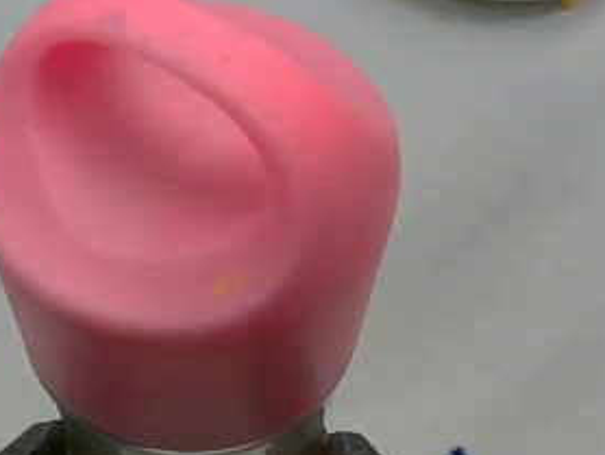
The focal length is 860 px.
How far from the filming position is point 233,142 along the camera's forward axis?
0.075 m

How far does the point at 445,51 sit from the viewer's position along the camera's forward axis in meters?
0.463

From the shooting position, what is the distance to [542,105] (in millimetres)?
442

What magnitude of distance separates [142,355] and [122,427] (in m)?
0.016

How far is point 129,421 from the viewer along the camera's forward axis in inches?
3.38

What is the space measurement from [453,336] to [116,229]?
0.290 meters

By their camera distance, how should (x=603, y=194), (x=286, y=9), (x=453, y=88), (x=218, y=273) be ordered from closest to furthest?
(x=218, y=273) < (x=603, y=194) < (x=453, y=88) < (x=286, y=9)

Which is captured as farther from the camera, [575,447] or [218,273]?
[575,447]

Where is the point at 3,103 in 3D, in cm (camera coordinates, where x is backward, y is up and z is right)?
(-7.8, 1.1, -2.7)

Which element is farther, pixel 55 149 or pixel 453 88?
pixel 453 88

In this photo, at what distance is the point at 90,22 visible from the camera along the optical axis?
7.7cm

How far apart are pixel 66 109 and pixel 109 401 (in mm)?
29

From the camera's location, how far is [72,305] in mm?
73

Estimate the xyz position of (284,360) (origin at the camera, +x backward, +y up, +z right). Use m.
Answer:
(-0.081, -0.013, -0.002)

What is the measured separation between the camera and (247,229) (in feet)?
0.240

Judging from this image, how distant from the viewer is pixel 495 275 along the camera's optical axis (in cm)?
37.1

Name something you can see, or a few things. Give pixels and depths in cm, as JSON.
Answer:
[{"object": "pink-capped glue stick", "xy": [186, 273], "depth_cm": 7.3}]
